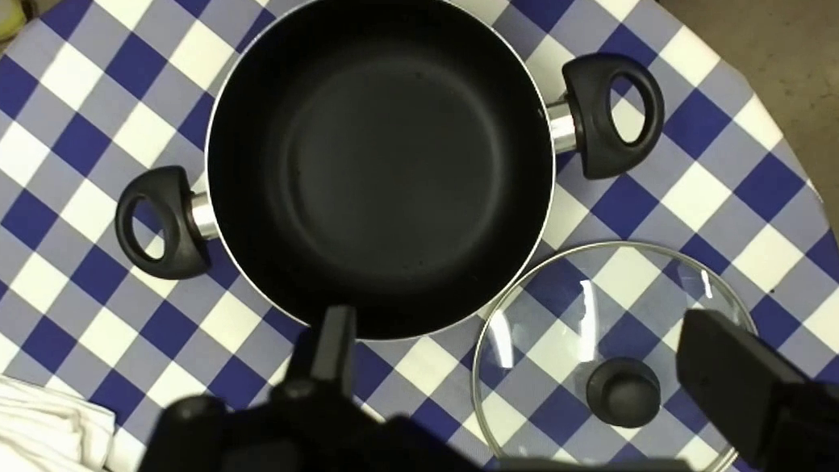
(1) Is the pot handle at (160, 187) too wide for a parallel gripper with a 0.03 metres stroke?
[A] Yes
[B] No
Solution: A
(2) hey, in this photo is the pot handle on the left or right side of the lid?
[A] right
[B] left
Solution: B
(3) When the pot handle is moved to the lid, is the motion up or down in the image?
[A] up
[B] down
Solution: B
